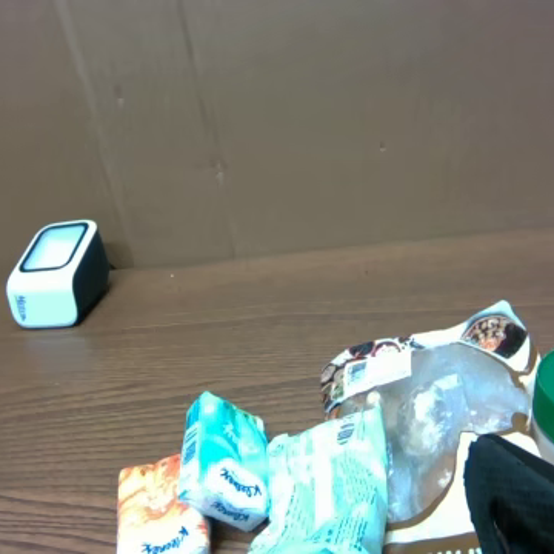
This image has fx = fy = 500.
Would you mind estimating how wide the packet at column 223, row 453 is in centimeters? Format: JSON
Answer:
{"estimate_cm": 5.2}
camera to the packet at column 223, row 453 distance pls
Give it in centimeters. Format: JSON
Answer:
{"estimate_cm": 29.4}
